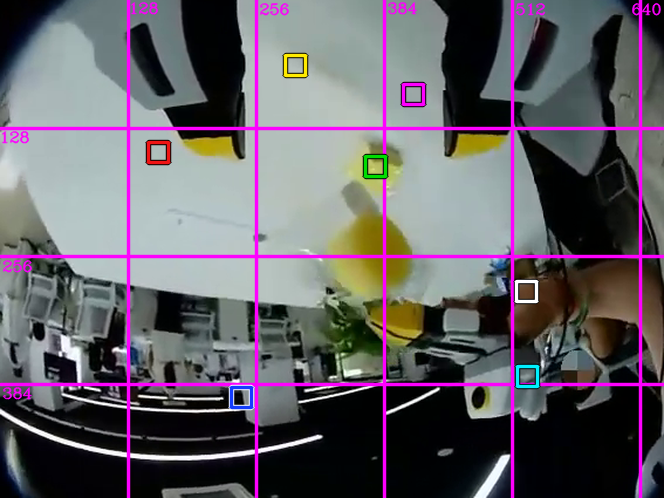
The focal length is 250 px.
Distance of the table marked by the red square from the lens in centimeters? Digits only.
31.8
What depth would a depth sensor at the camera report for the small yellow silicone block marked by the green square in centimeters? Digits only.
38.2
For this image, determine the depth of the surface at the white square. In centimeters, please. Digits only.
20.2
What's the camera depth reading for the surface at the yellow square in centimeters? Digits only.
24.5
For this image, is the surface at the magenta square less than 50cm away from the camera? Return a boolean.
True
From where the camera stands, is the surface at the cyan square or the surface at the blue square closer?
surface at the cyan square
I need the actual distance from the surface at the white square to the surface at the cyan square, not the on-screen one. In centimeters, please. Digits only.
9.5
